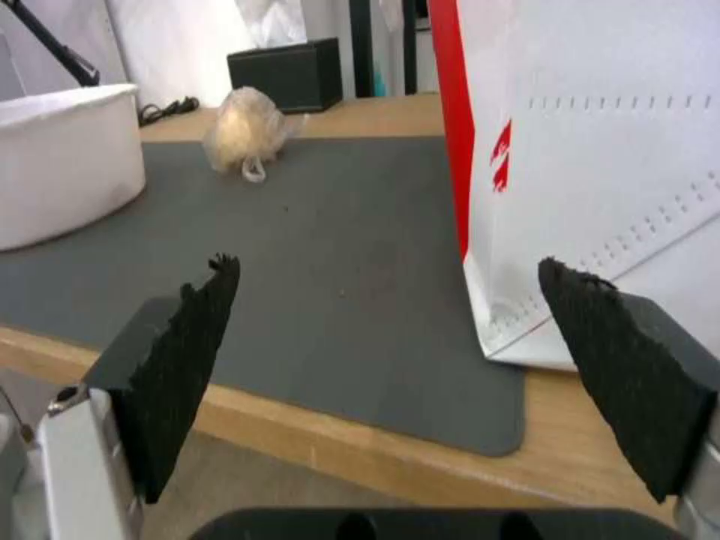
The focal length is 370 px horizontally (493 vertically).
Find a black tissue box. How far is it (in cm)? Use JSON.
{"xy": [298, 76], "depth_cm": 71.4}
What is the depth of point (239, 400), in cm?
21.1
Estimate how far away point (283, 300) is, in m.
0.28
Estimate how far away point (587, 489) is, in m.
0.15
